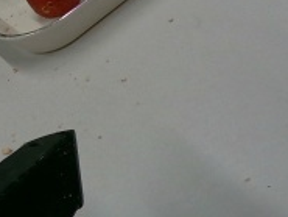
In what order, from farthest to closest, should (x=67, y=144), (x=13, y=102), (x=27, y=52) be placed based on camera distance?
(x=27, y=52), (x=13, y=102), (x=67, y=144)

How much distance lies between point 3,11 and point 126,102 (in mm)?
131

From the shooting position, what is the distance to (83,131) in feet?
0.518

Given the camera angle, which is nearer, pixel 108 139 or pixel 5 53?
pixel 108 139

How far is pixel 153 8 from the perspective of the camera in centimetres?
19.6

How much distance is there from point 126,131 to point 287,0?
10.4cm

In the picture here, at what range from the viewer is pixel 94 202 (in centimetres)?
13.4

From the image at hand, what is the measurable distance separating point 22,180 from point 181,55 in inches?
4.37

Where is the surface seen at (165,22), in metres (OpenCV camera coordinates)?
(0.012, -0.046, 0.186)

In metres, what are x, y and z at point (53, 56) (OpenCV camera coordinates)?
(-0.048, -0.028, 0.200)

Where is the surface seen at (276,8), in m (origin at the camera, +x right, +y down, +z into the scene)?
(0.067, -0.051, 0.163)

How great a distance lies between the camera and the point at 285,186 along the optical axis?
0.357 feet

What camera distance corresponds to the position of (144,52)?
0.177m

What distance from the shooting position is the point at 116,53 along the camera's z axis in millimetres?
183

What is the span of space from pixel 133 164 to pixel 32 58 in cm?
10.2

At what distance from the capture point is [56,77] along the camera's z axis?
18.8 cm

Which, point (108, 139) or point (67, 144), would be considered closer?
point (67, 144)

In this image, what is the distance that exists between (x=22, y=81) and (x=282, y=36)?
0.448 ft

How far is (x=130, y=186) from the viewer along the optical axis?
0.433 feet

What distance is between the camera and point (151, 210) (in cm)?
12.3

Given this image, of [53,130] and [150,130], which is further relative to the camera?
[53,130]

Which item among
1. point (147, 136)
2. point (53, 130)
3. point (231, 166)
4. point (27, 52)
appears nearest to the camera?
point (231, 166)
